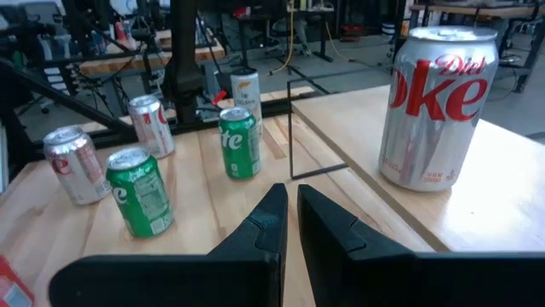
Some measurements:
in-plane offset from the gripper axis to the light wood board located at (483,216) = right 14.9 centimeters / down 6.2 centimeters
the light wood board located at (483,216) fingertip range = 18.1 centimeters
